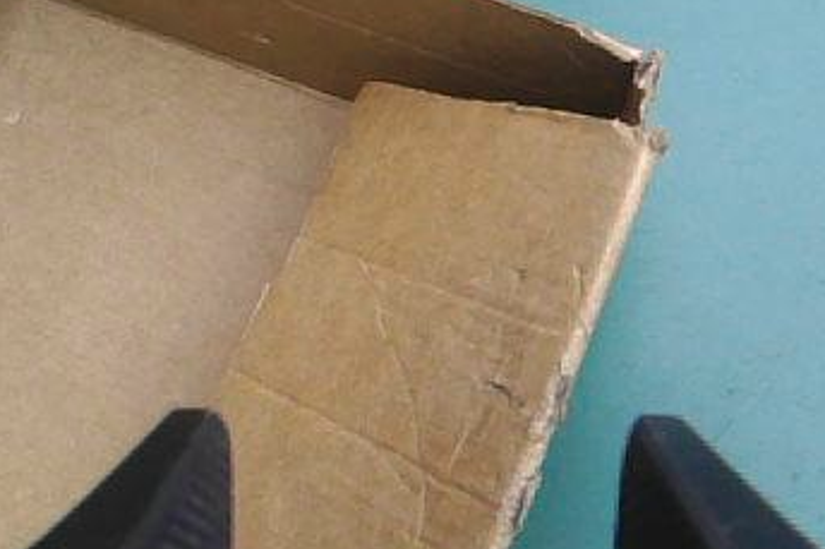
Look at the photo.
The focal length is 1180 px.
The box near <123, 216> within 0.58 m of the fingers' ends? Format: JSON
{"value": true}
